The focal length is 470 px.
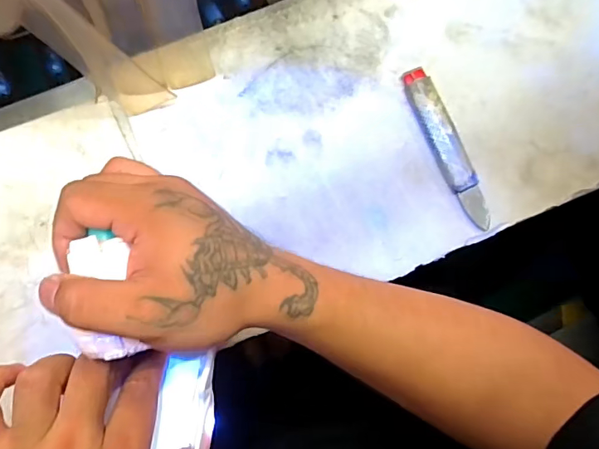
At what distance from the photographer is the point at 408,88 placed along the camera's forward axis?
46.0 centimetres

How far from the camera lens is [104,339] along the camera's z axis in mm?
241

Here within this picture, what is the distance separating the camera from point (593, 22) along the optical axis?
47.2 centimetres

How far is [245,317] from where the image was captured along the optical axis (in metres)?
0.26

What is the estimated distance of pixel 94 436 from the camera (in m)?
0.25

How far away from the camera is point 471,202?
0.46 m

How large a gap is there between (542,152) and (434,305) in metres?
0.25

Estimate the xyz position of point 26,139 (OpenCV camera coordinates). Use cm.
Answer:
(-25.9, -8.0, 44.3)

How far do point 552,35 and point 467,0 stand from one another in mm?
89

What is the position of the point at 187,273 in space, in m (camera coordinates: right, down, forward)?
(-0.055, 0.024, 0.233)

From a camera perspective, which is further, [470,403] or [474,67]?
[474,67]

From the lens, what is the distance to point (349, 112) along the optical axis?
0.46 m

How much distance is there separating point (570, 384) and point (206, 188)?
0.32 meters

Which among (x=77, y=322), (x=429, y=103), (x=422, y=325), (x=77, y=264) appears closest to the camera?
(x=77, y=322)

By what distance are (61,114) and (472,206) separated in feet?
1.32

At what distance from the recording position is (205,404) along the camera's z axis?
0.30 m

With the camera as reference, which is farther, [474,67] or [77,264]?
[474,67]

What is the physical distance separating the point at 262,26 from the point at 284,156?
0.444 feet

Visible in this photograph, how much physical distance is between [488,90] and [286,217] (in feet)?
0.76

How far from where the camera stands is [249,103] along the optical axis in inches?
18.26

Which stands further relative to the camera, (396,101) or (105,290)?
(396,101)

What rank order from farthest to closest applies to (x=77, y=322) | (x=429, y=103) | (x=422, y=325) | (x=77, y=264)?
(x=429, y=103)
(x=422, y=325)
(x=77, y=264)
(x=77, y=322)

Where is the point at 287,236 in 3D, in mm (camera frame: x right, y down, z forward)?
(-11, 11, 441)
